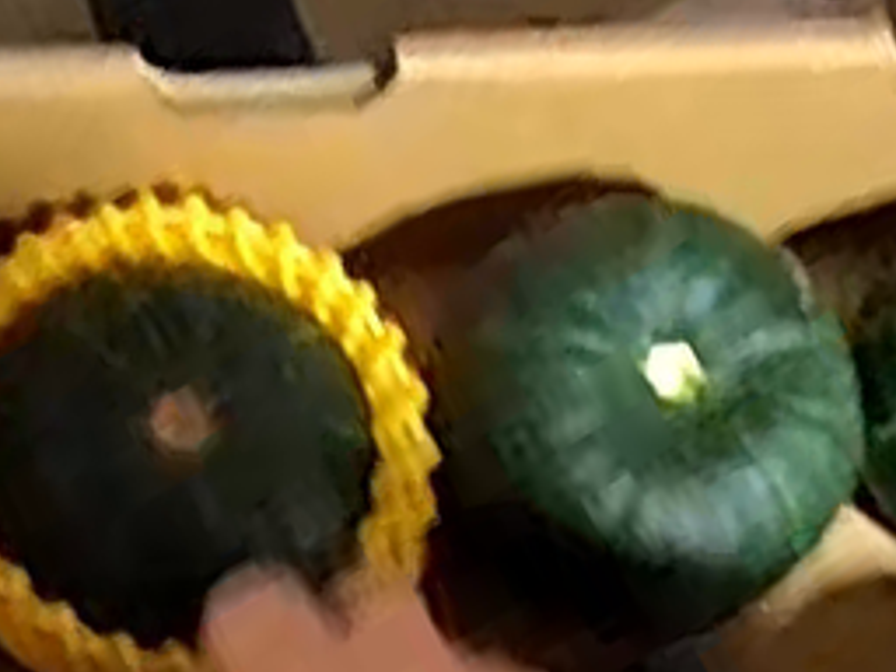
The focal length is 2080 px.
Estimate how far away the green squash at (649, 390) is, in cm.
48.0
